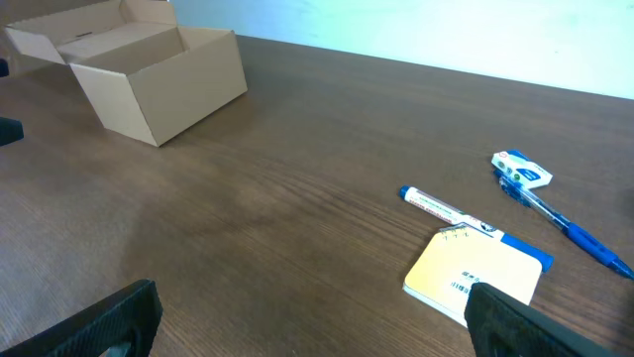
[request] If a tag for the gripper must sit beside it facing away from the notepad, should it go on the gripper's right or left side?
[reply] left
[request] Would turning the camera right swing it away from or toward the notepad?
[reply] toward
